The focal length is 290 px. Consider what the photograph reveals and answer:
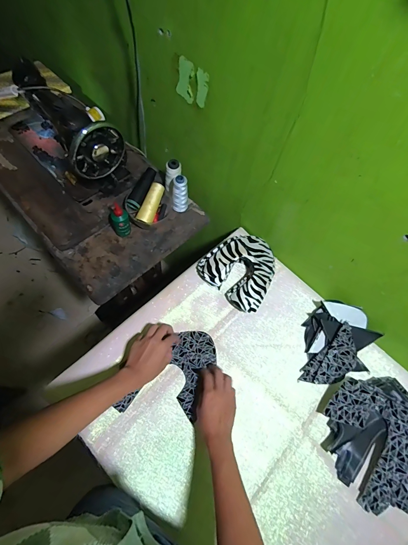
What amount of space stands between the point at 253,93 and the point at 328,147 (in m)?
0.178

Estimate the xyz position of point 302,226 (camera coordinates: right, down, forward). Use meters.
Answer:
(0.221, -0.104, 0.640)

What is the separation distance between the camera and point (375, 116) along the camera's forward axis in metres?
0.403

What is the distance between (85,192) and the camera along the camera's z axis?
2.653ft

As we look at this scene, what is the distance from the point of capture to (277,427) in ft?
1.979

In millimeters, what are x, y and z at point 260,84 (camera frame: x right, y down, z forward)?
(102, -338, 515)

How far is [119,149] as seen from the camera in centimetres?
71.5

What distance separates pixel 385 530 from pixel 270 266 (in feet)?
1.813

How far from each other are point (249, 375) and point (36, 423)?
42.2cm

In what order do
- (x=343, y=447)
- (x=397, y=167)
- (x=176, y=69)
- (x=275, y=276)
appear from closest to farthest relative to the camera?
(x=397, y=167) → (x=343, y=447) → (x=176, y=69) → (x=275, y=276)

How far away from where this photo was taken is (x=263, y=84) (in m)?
0.511

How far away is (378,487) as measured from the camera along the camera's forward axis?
21.55 inches

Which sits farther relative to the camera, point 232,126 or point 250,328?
point 250,328

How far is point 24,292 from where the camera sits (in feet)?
4.814

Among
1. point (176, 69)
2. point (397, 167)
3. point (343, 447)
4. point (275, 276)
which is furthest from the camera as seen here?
point (275, 276)

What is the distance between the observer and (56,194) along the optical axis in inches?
31.81

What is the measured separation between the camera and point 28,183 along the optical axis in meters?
0.817

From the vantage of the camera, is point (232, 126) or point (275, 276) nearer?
point (232, 126)

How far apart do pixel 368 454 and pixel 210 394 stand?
348 mm

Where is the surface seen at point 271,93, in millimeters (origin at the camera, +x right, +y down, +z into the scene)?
(120, -316, 504)

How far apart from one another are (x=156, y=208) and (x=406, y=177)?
1.798 feet

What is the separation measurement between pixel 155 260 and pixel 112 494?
0.503 metres

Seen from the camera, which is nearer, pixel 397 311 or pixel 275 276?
pixel 397 311
